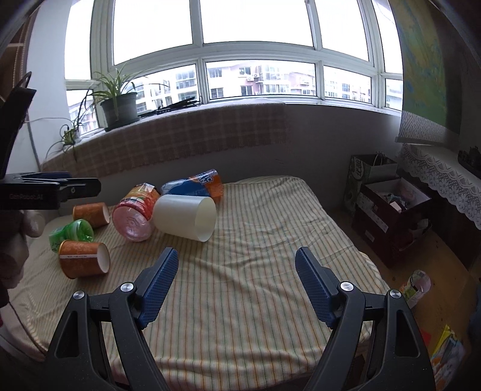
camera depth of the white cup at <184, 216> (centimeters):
26.9
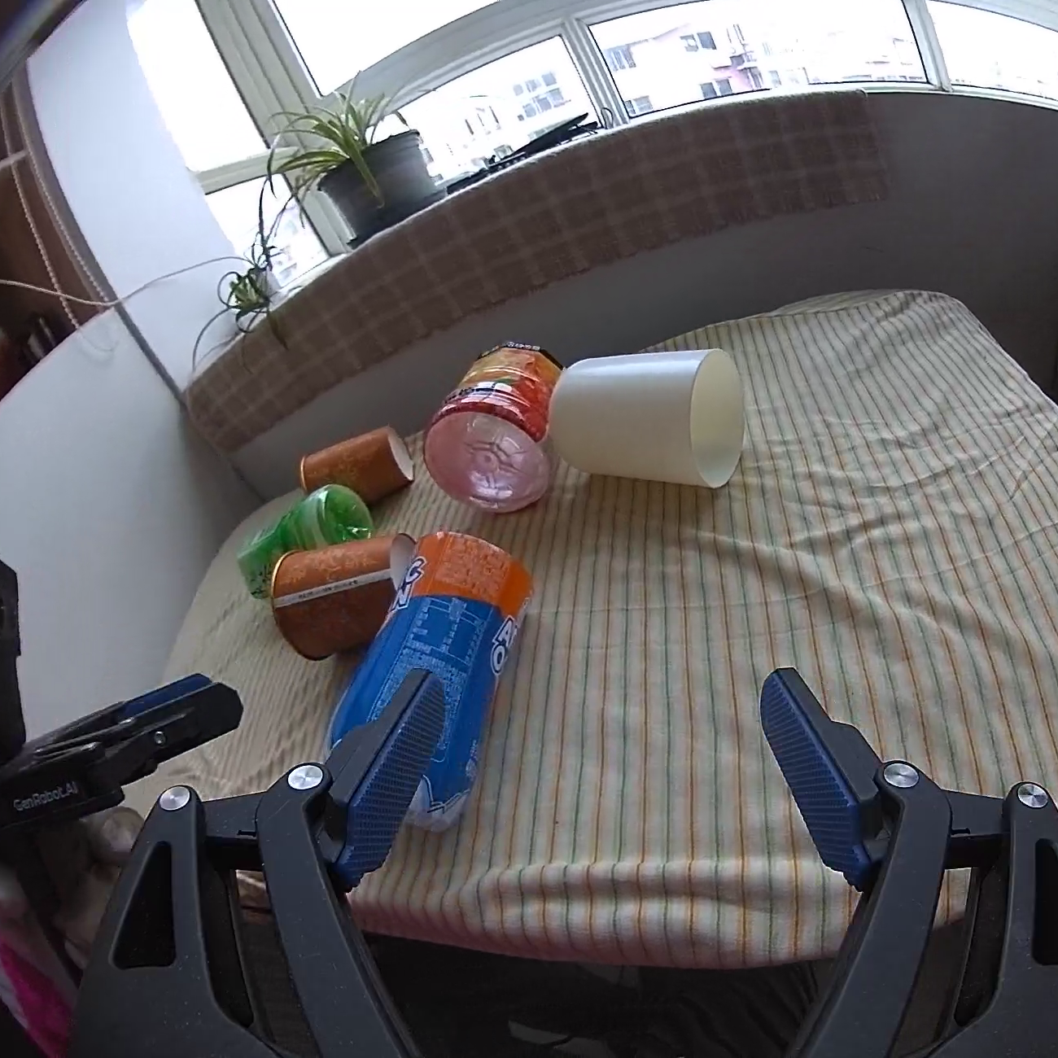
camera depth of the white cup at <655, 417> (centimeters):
23.9
